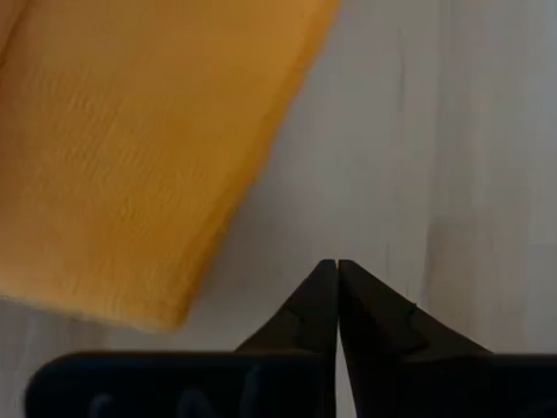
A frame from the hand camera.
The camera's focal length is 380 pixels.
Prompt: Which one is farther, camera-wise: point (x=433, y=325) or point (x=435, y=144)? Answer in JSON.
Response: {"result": "point (x=435, y=144)"}

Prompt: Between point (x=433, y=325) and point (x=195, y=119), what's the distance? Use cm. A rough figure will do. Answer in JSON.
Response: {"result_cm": 8}

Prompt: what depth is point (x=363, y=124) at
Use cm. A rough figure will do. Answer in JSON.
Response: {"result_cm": 13}

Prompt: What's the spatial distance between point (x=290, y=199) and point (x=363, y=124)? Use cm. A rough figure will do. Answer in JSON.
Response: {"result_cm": 4}

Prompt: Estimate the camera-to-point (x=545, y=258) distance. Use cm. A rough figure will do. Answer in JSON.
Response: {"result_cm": 15}

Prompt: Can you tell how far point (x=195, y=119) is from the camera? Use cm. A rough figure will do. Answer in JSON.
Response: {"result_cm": 11}

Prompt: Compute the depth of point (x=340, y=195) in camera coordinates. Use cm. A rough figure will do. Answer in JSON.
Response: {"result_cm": 13}

